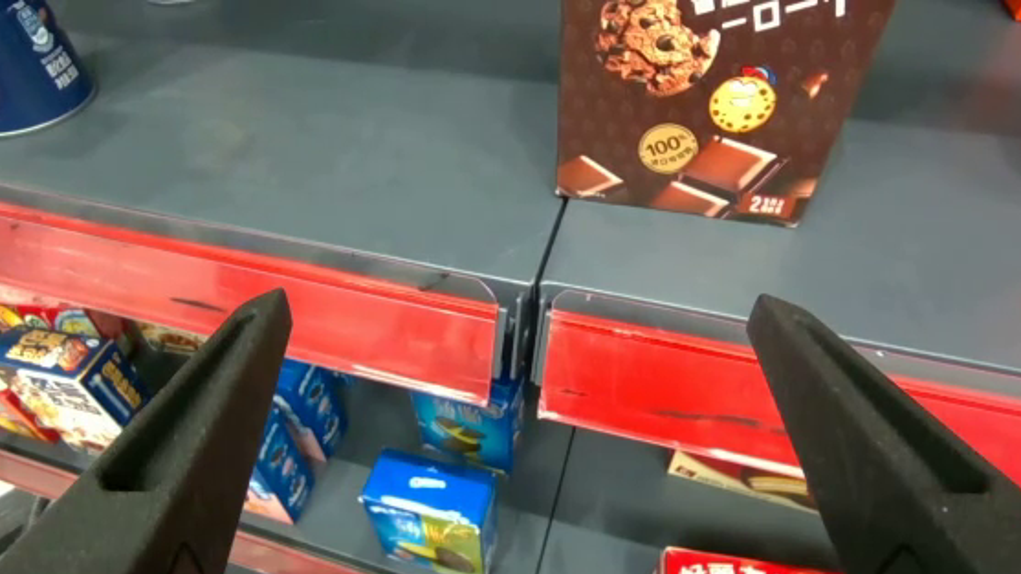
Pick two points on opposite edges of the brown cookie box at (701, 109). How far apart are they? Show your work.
Actual span ~ 9.2 cm
Endpoints: (559, 106), (845, 113)
Apparent span = sqrt((845 - 559)**2 + (113 - 106)**2) = 286 px
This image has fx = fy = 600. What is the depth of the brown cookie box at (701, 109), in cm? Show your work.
Depth = focal length * actual span / apparent span = 600 * 9.2 / 286 = 19.3 cm
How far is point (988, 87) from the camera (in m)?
0.274
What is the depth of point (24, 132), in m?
0.299
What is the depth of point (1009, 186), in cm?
23.1
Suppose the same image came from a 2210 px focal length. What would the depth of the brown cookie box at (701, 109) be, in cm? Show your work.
Depth = focal length * actual span / apparent span = 2210 * 9.2 / 286 = 71.1 cm
